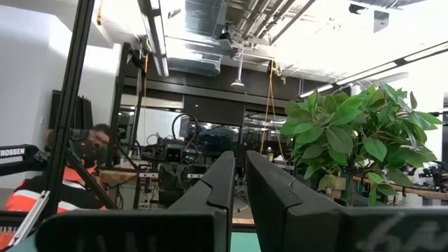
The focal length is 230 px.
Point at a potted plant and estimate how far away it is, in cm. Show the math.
Position in the image: (358, 132)
Endpoints: (288, 118), (432, 160)
Size in the image = sqrt((432 - 288)**2 + (160 - 118)**2) = 150 px
True size ~ 22.0 cm
Distance = focal length * true size / size in the image = 230 * 22.0 / 150 = 33.7 cm
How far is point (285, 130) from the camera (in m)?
0.36
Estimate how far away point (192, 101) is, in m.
4.79
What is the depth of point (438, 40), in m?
2.76
